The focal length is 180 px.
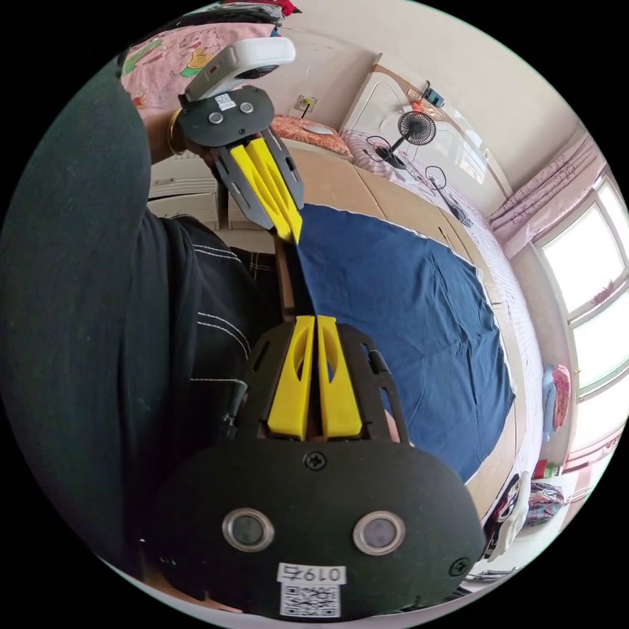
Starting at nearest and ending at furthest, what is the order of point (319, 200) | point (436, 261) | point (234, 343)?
point (234, 343) < point (319, 200) < point (436, 261)

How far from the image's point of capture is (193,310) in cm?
16.7

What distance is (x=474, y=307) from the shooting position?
20.54 inches

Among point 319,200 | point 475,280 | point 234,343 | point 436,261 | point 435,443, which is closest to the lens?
point 234,343

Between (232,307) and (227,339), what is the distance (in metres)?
0.045

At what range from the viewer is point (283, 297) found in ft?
0.962

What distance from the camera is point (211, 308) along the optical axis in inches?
7.54

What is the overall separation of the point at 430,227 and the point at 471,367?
0.579 meters

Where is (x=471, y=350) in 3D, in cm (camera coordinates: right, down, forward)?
(43.3, 9.1, 40.2)

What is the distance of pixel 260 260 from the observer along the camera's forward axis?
13.28 inches

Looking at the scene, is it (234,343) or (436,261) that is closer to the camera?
(234,343)

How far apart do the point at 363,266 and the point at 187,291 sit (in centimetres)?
32.0

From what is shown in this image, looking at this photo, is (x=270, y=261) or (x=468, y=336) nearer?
(x=270, y=261)

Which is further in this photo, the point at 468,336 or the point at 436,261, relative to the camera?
the point at 436,261

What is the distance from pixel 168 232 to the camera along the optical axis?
0.168 metres

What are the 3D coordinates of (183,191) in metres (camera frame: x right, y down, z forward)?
(-0.809, -0.767, 0.781)

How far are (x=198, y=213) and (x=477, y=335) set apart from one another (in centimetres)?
157.9

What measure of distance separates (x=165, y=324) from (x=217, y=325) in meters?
0.061

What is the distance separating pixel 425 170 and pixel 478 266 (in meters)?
1.118

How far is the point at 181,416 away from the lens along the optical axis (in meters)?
0.136

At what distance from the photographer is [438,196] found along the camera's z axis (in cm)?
103.8

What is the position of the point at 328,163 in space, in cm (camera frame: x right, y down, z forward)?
(4.5, -57.1, 53.9)

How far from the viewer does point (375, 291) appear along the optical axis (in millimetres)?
354
